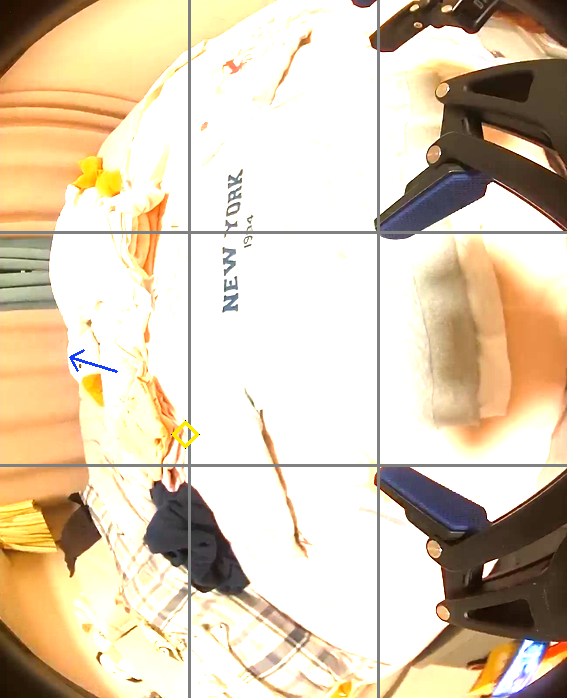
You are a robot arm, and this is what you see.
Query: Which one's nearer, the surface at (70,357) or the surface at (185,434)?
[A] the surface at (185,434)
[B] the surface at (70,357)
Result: A
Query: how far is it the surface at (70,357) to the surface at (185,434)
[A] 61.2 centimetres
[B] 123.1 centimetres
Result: A
